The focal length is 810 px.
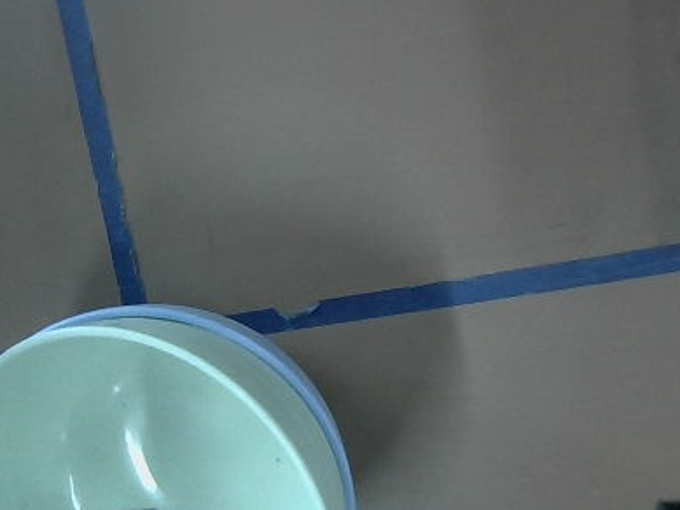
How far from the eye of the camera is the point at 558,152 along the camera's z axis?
0.280 metres

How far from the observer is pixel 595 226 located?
283 millimetres

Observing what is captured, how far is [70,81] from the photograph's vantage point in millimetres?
297

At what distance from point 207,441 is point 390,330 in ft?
0.259

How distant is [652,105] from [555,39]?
40 mm

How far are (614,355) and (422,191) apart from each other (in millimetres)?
91

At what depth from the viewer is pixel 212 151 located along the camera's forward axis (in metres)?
0.295

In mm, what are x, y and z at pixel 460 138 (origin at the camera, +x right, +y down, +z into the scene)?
(43, -41, 284)

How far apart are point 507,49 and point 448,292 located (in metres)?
0.089

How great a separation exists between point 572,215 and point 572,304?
0.032 meters

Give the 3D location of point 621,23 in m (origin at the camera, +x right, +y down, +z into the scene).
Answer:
(0.095, -0.078, 0.269)

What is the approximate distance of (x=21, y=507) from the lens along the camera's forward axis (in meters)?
0.286

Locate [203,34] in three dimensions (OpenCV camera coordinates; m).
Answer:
(-0.049, -0.079, 0.288)

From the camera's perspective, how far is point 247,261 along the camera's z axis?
0.302 metres

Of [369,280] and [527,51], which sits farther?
[369,280]

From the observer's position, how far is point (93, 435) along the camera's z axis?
301mm

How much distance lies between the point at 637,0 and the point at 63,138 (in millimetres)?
210

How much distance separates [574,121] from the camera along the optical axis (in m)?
0.277

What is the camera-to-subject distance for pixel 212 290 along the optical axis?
0.307 metres

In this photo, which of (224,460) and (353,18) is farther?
(224,460)
